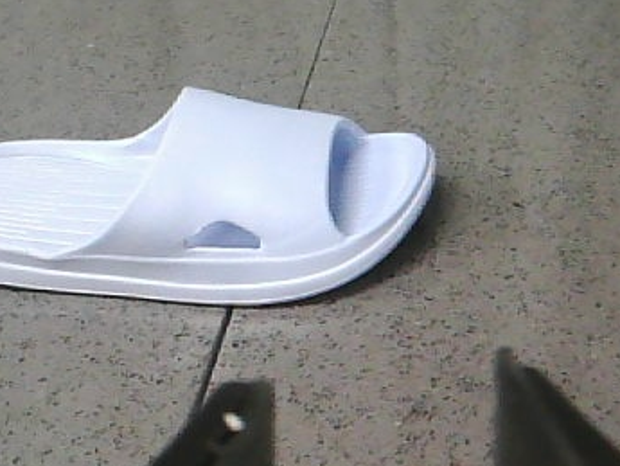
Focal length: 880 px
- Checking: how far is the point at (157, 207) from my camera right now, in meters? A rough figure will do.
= 0.37
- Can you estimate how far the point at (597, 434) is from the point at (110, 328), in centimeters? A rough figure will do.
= 31
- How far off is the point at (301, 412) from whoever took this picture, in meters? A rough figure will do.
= 0.34
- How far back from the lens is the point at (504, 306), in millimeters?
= 369
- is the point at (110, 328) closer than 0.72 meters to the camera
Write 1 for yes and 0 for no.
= 1
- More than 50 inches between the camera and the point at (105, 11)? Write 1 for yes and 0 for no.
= 0
